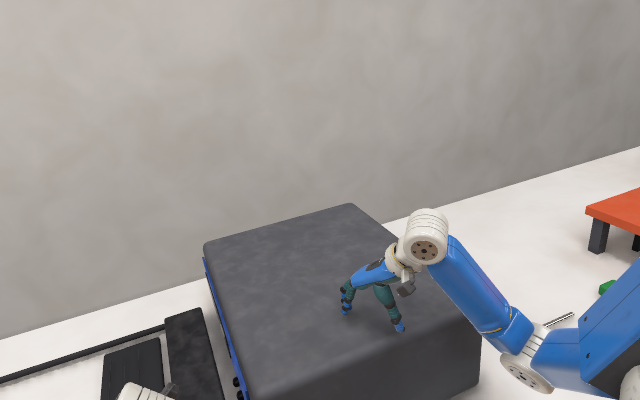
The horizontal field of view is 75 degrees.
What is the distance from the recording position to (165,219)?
99.24 inches

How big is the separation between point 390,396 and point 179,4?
2.12 metres

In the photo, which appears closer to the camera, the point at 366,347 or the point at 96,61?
the point at 366,347

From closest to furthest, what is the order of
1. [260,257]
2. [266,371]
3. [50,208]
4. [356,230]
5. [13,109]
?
1. [266,371]
2. [260,257]
3. [356,230]
4. [13,109]
5. [50,208]

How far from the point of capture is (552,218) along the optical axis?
5.306 ft

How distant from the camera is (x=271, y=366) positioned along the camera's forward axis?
0.76 m

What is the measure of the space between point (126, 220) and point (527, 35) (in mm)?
3051

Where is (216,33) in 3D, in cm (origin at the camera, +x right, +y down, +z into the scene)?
(-56.3, -90.6, 228.1)

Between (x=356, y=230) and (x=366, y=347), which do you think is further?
(x=356, y=230)

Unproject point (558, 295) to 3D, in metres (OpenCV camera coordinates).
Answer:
(0.689, 0.276, 1.212)

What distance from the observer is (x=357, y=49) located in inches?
103.40

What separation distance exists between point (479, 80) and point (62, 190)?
9.203ft

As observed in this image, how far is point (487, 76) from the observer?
309.0 centimetres

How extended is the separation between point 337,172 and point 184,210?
3.376ft

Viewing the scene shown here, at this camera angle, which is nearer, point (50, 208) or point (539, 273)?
point (539, 273)

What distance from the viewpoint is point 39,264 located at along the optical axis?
2332 mm

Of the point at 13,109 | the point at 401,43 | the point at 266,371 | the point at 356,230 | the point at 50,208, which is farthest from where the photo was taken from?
the point at 401,43

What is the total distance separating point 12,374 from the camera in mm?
1108

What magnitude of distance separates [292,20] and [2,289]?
220.1 cm

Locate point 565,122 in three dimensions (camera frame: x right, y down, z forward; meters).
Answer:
(2.094, -0.661, 3.577)

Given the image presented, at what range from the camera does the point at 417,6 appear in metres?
2.69

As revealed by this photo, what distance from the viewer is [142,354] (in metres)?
1.14

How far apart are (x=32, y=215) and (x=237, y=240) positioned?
1.65m
